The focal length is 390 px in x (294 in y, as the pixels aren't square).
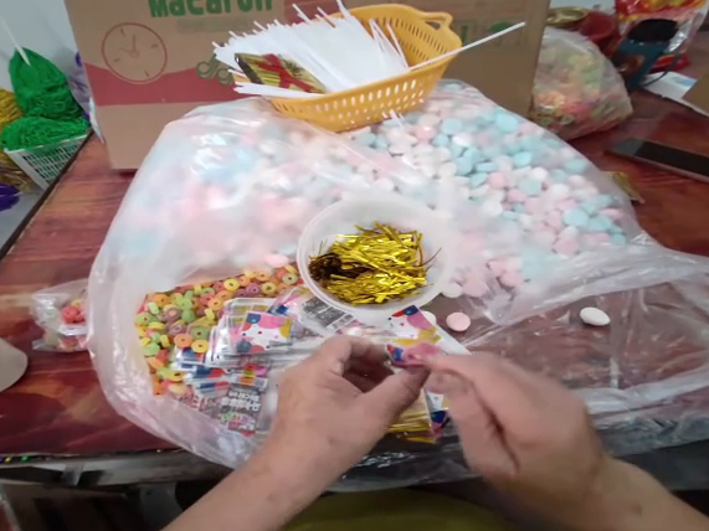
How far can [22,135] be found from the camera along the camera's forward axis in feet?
4.639

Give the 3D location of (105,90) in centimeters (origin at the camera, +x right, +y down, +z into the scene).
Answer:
(-40.4, -37.5, 58.4)

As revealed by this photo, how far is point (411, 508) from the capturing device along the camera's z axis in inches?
11.79

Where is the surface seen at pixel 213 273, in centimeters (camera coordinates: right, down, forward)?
(-16.4, 1.3, 42.9)

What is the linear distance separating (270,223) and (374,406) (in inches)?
11.98

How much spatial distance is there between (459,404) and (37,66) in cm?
211.3

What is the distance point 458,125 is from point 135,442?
0.576 m

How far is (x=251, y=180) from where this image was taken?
453 mm

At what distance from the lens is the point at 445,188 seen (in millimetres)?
483

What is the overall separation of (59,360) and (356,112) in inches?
19.64

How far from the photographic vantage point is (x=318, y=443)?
20.5 cm

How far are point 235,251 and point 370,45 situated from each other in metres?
0.384

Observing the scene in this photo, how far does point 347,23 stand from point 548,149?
0.339m

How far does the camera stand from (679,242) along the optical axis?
557 millimetres

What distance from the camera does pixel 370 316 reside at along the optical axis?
1.342 ft

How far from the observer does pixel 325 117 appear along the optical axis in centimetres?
44.8

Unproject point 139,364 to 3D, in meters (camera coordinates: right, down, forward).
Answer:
(-0.162, 0.098, 0.271)

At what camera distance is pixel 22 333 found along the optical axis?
42.0cm
